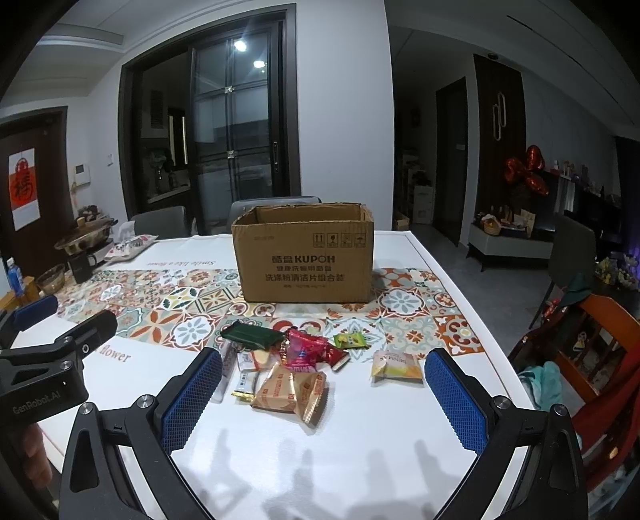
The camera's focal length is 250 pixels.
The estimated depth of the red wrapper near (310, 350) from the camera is 29.6 centimeters.
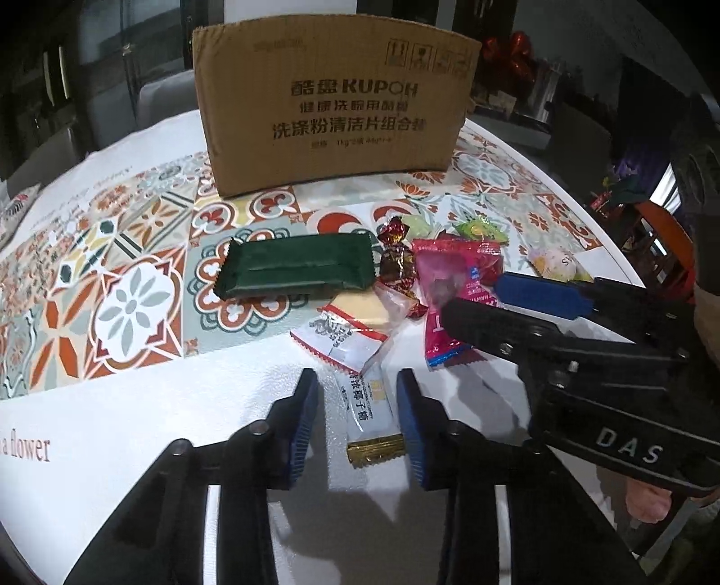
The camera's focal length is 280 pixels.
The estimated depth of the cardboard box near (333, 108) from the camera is 17.2 centimeters.
